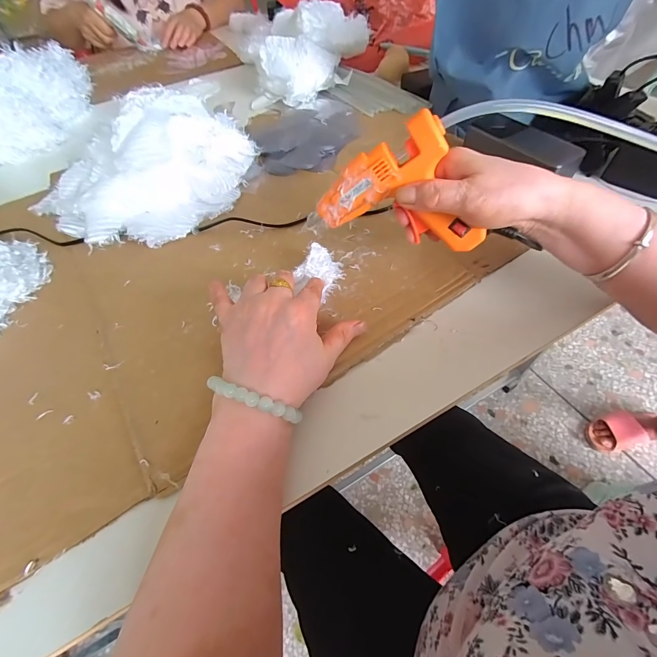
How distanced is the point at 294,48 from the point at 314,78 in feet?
0.176

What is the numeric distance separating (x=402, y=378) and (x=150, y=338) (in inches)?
9.63

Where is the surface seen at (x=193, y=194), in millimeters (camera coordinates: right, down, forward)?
(-174, -172, 427)

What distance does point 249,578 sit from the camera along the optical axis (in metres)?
0.180

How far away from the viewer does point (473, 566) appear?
0.956 feet

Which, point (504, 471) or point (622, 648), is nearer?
point (622, 648)

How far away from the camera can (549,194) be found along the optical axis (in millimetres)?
242

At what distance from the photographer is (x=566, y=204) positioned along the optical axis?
0.243 m

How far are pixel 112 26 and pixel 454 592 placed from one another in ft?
4.429

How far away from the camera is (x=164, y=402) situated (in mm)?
287

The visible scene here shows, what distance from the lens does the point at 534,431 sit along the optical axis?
1029mm

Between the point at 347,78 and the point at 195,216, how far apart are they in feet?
1.414

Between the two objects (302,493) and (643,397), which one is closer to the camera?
(302,493)

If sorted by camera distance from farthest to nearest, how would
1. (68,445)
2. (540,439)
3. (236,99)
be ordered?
(540,439)
(236,99)
(68,445)

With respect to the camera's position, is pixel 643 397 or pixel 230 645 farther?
pixel 643 397

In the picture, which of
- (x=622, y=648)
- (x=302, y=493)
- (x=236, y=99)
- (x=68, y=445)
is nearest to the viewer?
(x=622, y=648)

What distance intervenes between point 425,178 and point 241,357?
0.198 metres

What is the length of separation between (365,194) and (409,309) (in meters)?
0.117

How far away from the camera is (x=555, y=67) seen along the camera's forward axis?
0.409 metres

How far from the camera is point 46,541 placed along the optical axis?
23.5 cm

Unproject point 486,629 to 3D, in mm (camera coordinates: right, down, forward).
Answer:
(86, 164, 181)

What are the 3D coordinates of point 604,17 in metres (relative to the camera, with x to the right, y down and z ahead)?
(0.300, -0.337, 0.361)

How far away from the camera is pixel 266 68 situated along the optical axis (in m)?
0.583
